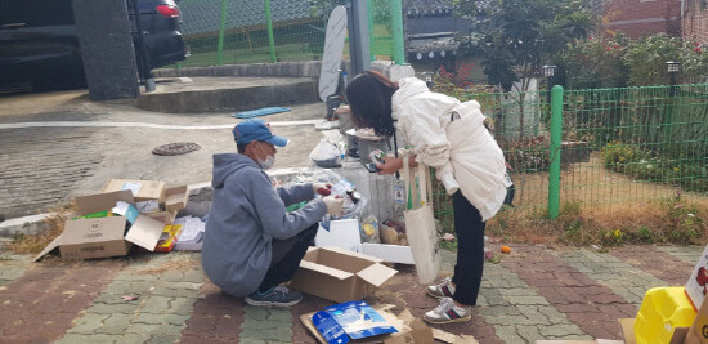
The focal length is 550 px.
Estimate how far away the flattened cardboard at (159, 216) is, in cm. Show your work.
Edge pixels: (143, 214), (176, 214)
Actual size: about 26.9 cm
Apparent size = 176 - 143 = 33 px
Distance from the camera = focal length * actual size / apparent size = 550 * 26.9 / 33 = 448.3 cm
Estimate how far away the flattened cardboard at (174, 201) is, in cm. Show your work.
Edge pixels: (175, 186), (175, 213)
Actual size: about 23.3 cm
Apparent size = 213 - 186 = 27 px
Distance from the camera = focal length * actual size / apparent size = 550 * 23.3 / 27 = 474.6 cm
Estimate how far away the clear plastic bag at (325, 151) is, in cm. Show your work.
Edge pixels: (309, 155), (341, 155)
Actual size: about 30.5 cm
Apparent size = 341 - 309 = 32 px
Distance from the camera = focal length * actual size / apparent size = 550 * 30.5 / 32 = 524.2 cm
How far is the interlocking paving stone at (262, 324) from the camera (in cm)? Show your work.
Edge pixels: (241, 324), (292, 324)
Actual size: about 30.0 cm
Apparent size = 292 - 241 = 51 px
Distance from the camera = focal length * actual size / apparent size = 550 * 30.0 / 51 = 323.5 cm
